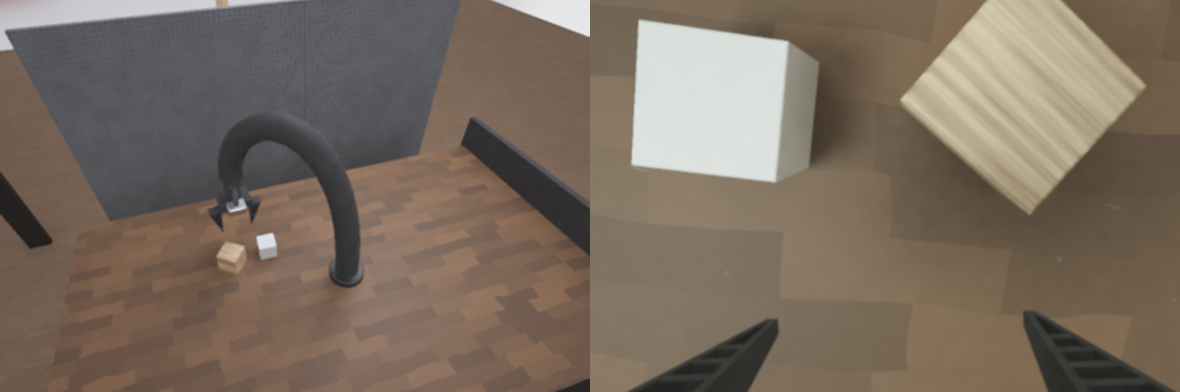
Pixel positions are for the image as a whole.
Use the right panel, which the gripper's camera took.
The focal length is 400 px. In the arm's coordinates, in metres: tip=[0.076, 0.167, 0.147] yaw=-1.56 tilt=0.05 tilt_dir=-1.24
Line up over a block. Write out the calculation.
Block: pixel (1023, 90)
Spot straight below the gripper: (902, 261)
Gap right in the picture ≈ 0.040 m
Gap up in the picture ≈ 0.072 m
Picture right, in the arm's axes = (cos(yaw), sin(yaw)) = (cos(-1.56), sin(-1.56)) = (0.011, -1.000)
Picture up, in the arm's axes = (-sin(yaw), cos(yaw)) = (1.000, 0.011)
Move = gap right × picture right + gap up × picture up = 0.040 × (0.011, -1.000) + 0.072 × (1.000, 0.011) = (0.072, -0.039) m
Goal = tip + move = (0.076, 0.167) + (0.072, -0.039) = (0.148, 0.128) m
Distance to move = √(0.072² + (-0.039)²) = 0.082 m
Lined up already (within 0.02 m)? 0.082 ≥ 0.02, so no
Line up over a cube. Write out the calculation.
Cube: pixel (722, 103)
Spot straight below the gripper: (902, 261)
Gap right in the picture ≈ -0.054 m
Gap up in the picture ≈ 0.071 m
Picture right, in the arm's axes = (cos(yaw), sin(yaw)) = (cos(-1.56), sin(-1.56)) = (0.011, -1.000)
Picture up, in the arm's axes = (-sin(yaw), cos(yaw)) = (1.000, 0.011)
Move = gap right × picture right + gap up × picture up = -0.054 × (0.011, -1.000) + 0.071 × (1.000, 0.011) = (0.070, 0.055) m
Goal = tip + move = (0.076, 0.167) + (0.070, 0.055) = (0.146, 0.222) m
Distance to move = √(0.070² + 0.055²) = 0.089 m
Lined up already (within 0.02 m)? 0.089 ≥ 0.02, so no
